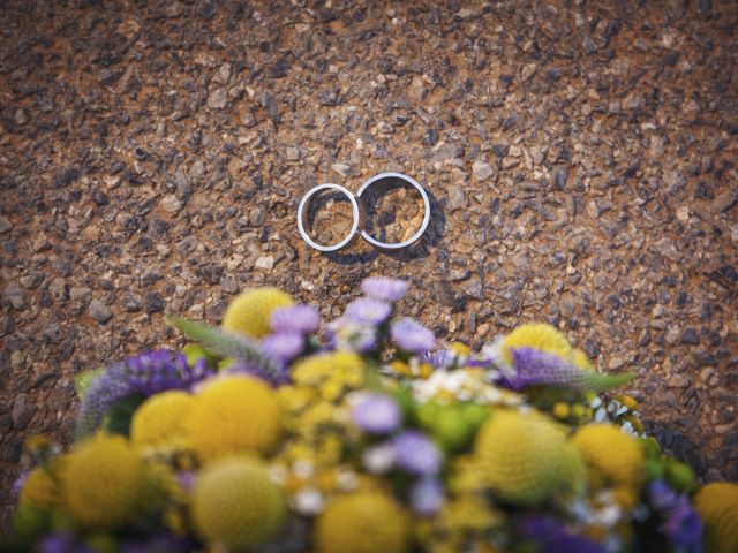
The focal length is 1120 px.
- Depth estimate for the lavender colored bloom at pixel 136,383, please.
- about 28 centimeters
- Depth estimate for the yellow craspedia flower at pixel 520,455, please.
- about 24 centimeters
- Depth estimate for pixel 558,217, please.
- about 40 centimeters
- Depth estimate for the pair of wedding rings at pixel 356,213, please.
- about 38 centimeters
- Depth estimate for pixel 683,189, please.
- about 40 centimeters
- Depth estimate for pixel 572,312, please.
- about 39 centimeters
